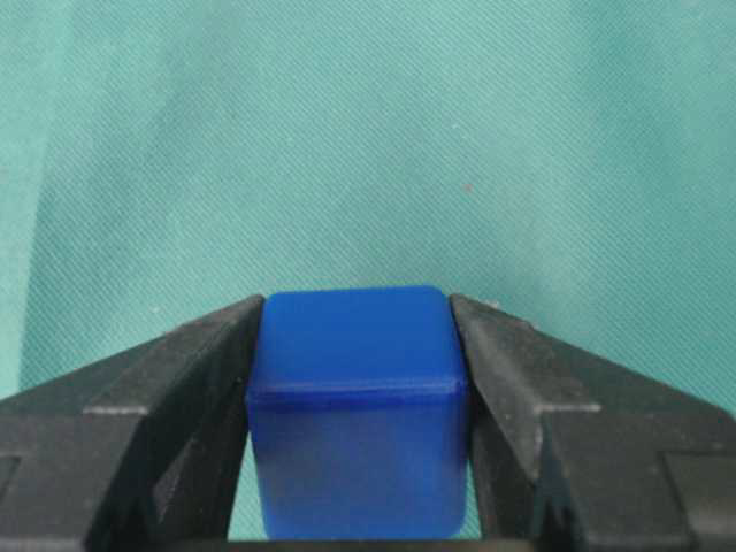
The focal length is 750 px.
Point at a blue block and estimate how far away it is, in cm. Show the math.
Location: (358, 414)
Edge pixels: (249, 415), (466, 411)
Apparent span = sqrt((466 - 249)^2 + (415 - 411)^2) = 217 px
True span ≈ 3.6 cm
Depth = focal length * true span / apparent span = 750 * 3.6 / 217 = 12.4 cm
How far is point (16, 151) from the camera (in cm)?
21.1
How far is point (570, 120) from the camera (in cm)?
21.5
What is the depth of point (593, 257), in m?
0.20
